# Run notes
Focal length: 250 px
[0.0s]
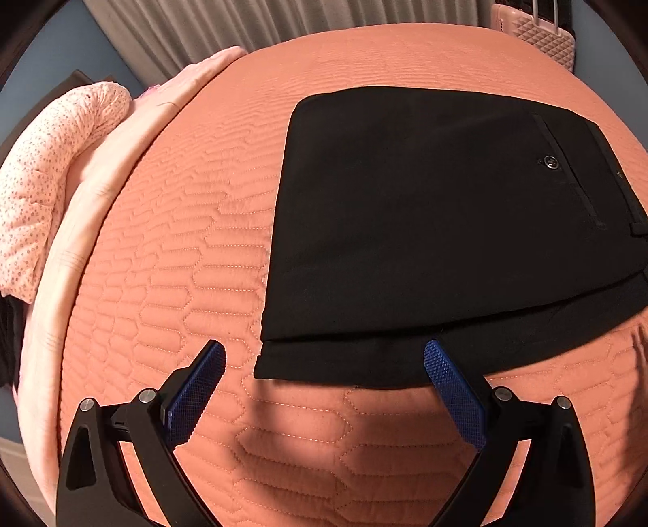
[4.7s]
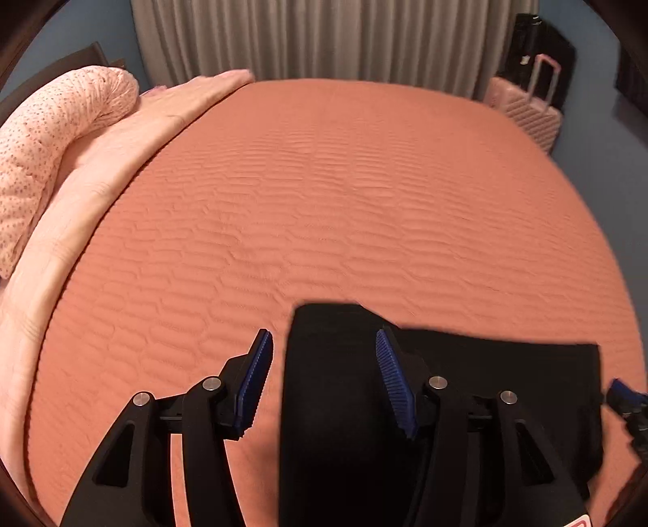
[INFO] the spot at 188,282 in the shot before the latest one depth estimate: 208 millimeters
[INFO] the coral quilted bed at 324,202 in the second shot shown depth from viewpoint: 324 millimeters
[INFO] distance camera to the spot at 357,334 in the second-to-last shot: 148 millimeters
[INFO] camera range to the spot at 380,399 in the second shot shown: 164 millimeters
